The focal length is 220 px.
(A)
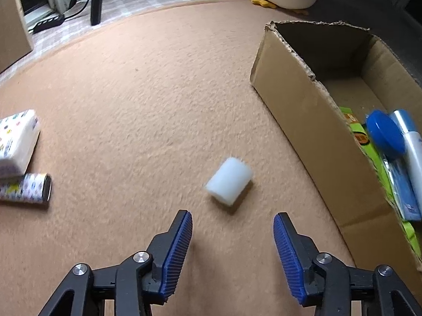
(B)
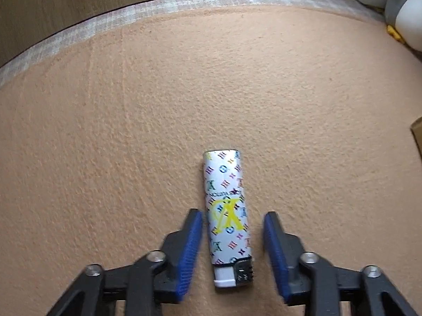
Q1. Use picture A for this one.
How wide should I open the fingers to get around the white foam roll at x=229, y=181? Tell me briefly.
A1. Roughly 2.4 centimeters.

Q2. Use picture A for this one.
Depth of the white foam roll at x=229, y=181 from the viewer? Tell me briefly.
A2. Somewhere near 15.1 centimeters.

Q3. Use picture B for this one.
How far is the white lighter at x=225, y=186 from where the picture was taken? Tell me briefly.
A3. Its depth is about 13.0 centimeters.

